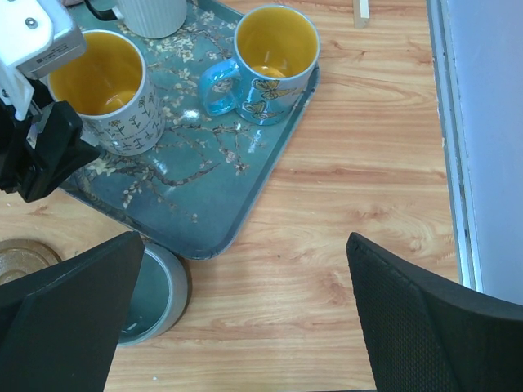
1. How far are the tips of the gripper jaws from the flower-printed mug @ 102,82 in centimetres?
31.4cm
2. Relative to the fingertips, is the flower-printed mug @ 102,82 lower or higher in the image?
Higher
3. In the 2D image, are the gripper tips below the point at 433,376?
No
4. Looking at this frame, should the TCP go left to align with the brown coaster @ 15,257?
Yes
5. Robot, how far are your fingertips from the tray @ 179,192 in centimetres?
28.2cm
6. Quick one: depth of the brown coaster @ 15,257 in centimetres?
38.5cm
